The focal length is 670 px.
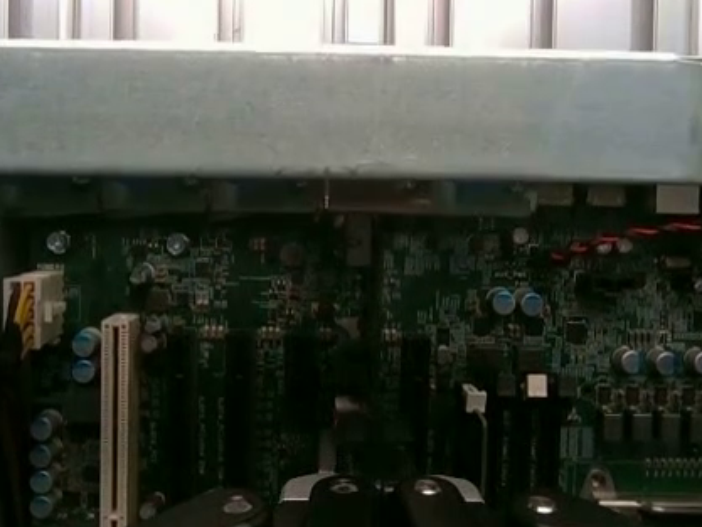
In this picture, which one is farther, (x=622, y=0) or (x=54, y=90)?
(x=622, y=0)

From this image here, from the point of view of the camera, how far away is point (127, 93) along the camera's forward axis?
8.1 centimetres

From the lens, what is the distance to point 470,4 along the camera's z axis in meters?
0.244

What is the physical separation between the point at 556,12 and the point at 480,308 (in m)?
0.115

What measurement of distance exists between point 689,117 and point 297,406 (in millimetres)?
180

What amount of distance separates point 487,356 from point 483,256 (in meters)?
0.035

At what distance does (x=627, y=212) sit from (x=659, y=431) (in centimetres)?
7.8

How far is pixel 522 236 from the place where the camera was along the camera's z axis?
0.225 meters

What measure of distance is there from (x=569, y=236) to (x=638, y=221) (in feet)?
0.080

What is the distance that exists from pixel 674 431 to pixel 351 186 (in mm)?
177

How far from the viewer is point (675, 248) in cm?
23.9

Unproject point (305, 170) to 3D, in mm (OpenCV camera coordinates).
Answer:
(-6, -12, 84)

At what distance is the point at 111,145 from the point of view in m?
0.082

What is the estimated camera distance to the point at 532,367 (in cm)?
23.4

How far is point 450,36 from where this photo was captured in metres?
0.244

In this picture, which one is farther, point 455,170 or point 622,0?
point 622,0

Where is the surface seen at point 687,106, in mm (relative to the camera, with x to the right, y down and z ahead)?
(43, -20, 85)

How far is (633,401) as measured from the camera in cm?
24.2

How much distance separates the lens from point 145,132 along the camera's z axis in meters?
0.082

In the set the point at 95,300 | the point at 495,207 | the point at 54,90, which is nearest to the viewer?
the point at 54,90

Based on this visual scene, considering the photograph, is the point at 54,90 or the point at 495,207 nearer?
the point at 54,90

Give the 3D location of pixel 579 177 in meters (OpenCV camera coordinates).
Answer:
(0.029, -0.011, 0.085)

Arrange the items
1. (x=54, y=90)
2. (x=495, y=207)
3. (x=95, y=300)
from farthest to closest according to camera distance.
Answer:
(x=95, y=300), (x=495, y=207), (x=54, y=90)
